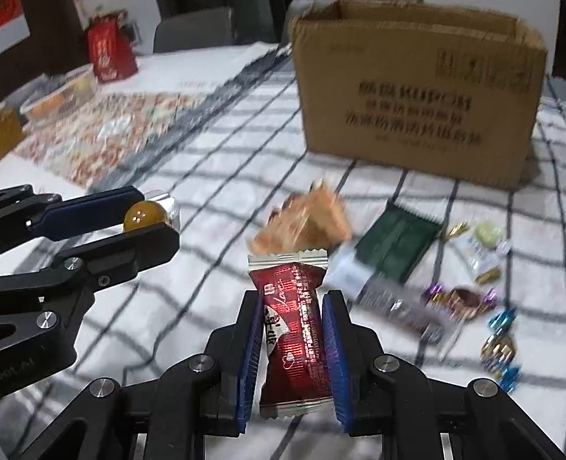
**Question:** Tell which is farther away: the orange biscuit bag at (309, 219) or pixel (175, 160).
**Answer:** pixel (175, 160)

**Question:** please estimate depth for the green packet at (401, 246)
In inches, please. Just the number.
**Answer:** 9.6

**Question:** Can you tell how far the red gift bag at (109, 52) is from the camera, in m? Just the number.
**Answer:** 0.759

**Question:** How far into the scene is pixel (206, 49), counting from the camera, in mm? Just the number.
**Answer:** 856

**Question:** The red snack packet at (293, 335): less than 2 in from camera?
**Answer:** No

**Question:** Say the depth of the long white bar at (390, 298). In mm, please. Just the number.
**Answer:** 207

